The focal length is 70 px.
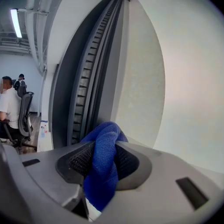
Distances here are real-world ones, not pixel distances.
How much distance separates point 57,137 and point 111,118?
11.5cm

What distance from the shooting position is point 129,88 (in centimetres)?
12.8

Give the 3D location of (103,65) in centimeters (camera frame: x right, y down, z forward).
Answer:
(-1.2, -7.8, 9.7)

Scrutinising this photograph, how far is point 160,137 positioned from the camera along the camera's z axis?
92mm

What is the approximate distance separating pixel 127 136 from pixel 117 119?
0.04m

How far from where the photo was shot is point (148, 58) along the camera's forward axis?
10.0 cm

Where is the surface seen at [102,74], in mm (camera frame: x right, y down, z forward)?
(-15, -63, 99)

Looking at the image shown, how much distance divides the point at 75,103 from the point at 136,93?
108 mm

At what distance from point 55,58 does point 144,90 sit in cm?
169.5

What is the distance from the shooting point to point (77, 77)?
0.09 m

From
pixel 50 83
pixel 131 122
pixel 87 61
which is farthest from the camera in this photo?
pixel 50 83

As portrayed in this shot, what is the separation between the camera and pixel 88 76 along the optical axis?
9.1 centimetres

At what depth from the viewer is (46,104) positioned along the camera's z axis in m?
1.69

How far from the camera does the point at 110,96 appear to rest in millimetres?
119

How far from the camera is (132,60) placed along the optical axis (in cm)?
12.1

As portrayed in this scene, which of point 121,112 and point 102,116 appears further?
point 121,112
